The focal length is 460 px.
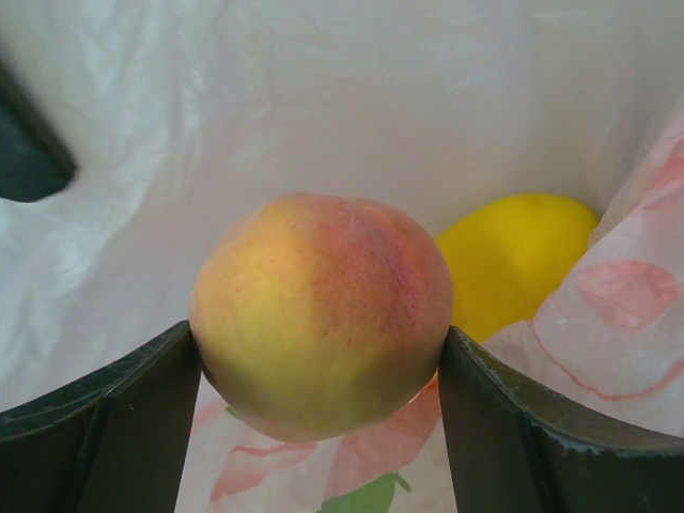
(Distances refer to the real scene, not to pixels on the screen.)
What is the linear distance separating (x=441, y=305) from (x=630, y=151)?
0.14 meters

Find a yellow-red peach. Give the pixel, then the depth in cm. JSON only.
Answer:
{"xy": [320, 313], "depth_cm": 11.3}

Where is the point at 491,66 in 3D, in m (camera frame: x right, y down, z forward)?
(0.074, -0.094, 0.227)

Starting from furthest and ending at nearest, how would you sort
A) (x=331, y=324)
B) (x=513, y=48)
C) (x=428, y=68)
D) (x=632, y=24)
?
(x=428, y=68)
(x=513, y=48)
(x=632, y=24)
(x=331, y=324)

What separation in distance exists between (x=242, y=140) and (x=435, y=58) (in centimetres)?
13.5

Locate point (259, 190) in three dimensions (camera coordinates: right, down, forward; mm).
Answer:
(-57, -45, 316)

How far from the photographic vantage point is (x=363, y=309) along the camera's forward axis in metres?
0.12

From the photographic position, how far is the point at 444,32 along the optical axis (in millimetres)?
236

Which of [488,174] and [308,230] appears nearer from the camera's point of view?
[308,230]

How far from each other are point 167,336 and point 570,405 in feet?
0.33

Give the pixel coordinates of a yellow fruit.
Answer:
(514,257)

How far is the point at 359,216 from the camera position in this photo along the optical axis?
0.419 ft

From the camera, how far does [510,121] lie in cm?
22.6

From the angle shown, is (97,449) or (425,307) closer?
(97,449)

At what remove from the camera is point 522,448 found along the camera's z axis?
77 mm

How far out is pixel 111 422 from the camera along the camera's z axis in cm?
8.3

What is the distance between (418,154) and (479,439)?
181mm

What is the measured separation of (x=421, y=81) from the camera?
0.25 meters

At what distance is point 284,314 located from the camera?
0.11 m
